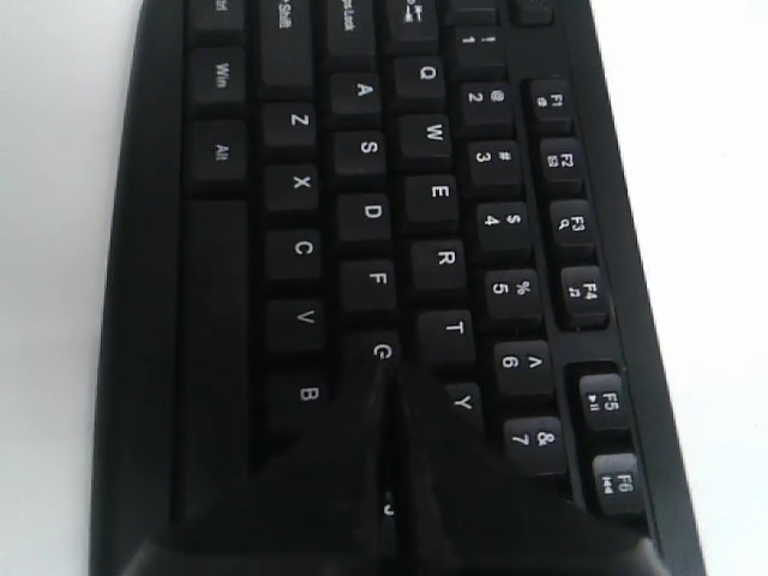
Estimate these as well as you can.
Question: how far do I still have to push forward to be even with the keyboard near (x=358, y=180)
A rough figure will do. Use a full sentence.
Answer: The remaining forward travel before the fingers are even with the keyboard near (x=358, y=180) is 2 in.

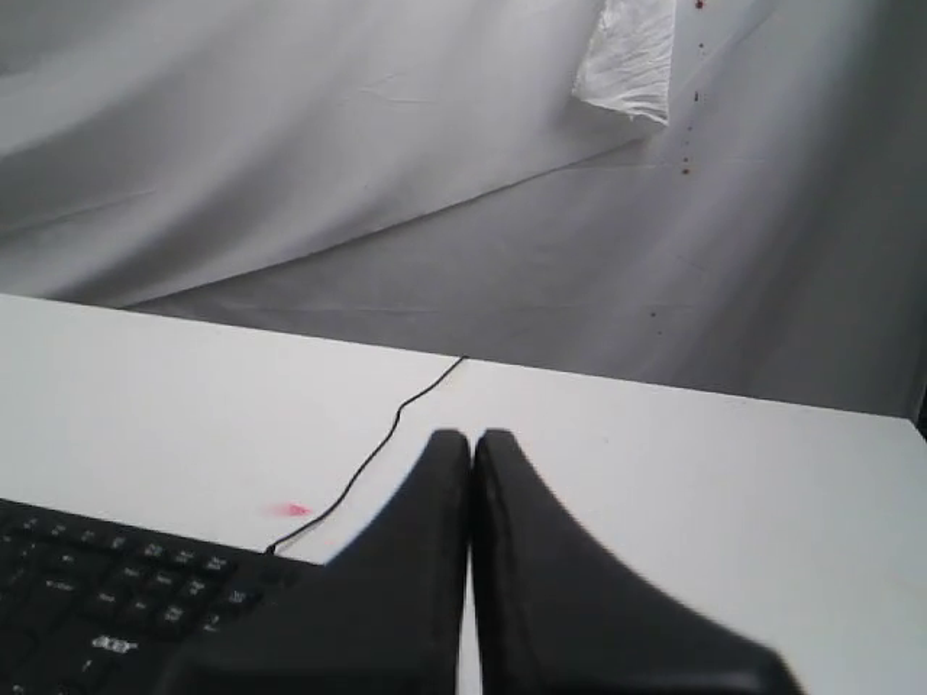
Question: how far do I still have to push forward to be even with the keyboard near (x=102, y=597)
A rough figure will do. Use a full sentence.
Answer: The remaining forward travel before the fingers are even with the keyboard near (x=102, y=597) is 7 in.

